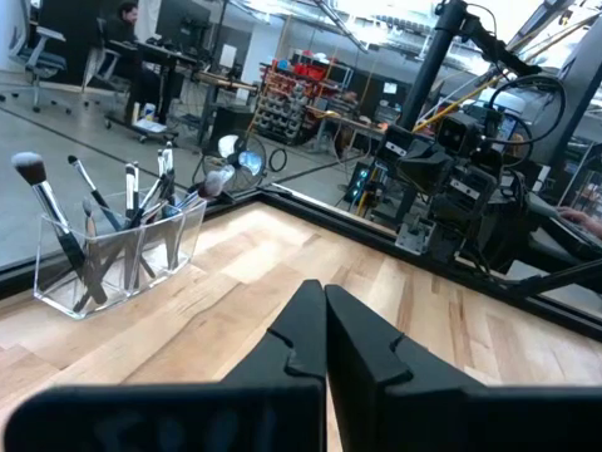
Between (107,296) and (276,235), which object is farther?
(276,235)

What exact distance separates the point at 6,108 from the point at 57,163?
862mm

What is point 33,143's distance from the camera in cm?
232.7

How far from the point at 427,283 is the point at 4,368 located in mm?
428

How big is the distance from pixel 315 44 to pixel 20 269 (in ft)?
11.52

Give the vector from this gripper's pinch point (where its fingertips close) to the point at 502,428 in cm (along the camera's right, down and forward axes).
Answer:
(1.1, -0.1, -7.2)

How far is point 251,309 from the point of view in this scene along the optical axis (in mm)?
349

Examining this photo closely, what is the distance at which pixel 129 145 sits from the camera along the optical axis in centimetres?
277.2

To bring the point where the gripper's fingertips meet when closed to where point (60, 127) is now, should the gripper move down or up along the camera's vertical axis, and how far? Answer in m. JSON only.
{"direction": "up", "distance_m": 0.676}

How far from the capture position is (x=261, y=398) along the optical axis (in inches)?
1.39

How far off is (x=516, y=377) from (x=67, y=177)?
2279 millimetres

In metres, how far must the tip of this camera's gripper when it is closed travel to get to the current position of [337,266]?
0.36

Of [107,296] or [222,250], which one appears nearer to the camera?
[107,296]

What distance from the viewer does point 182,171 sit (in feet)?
8.54

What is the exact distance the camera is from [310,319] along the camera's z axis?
0.08m

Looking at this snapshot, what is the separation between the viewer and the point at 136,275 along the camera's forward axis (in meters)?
0.34

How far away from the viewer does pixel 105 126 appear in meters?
2.94

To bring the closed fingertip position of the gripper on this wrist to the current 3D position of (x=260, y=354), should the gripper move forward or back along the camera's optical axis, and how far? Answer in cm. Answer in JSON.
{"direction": "back", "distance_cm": 4.2}

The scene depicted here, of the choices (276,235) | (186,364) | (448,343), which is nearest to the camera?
(186,364)

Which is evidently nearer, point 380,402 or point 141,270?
point 380,402

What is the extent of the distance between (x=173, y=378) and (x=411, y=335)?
0.760 feet

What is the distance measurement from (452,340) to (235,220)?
0.27m

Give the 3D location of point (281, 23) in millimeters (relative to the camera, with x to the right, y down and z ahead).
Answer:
(-168, -1719, 3444)

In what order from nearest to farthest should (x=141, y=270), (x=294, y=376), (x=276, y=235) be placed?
(x=294, y=376)
(x=141, y=270)
(x=276, y=235)

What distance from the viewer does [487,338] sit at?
0.43 metres

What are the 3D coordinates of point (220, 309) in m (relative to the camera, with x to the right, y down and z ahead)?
(-0.068, 0.069, 0.336)

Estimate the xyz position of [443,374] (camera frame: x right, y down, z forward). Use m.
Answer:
(0.021, 0.022, 0.062)
